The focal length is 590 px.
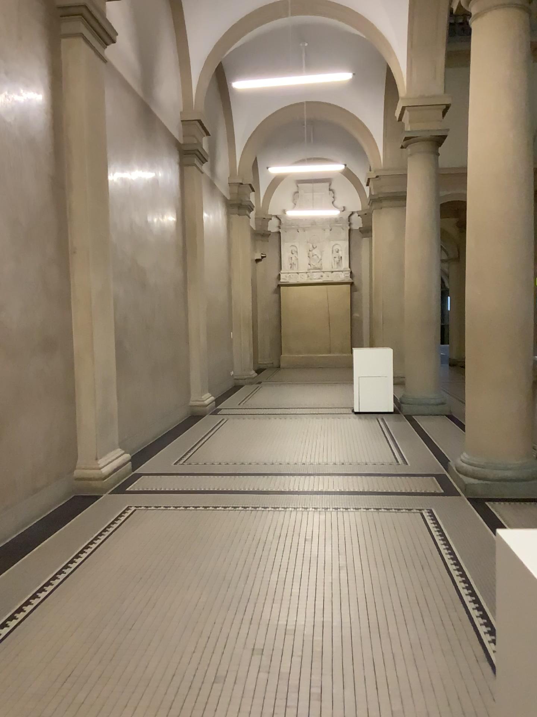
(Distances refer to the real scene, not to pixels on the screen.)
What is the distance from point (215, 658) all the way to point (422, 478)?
9.29 ft

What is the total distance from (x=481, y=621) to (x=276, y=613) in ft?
3.17

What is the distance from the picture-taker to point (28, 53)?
14.3 ft

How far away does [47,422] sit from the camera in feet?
15.9

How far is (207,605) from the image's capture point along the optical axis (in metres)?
3.07

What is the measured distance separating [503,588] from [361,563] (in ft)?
8.00

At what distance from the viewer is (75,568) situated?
3.59 meters

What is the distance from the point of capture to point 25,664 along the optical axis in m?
2.61

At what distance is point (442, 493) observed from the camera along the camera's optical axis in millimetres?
4719

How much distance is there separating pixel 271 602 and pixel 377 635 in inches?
23.4

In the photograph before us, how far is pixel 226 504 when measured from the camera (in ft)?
15.6

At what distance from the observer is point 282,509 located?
4.59 metres

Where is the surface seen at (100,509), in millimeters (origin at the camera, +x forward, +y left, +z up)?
(4637, 1317, -1194)

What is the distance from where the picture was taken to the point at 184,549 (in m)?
3.84

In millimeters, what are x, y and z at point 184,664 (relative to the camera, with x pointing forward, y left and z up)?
(2568, 367, -1326)

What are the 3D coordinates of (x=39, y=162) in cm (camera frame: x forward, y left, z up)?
(455, 177, 148)
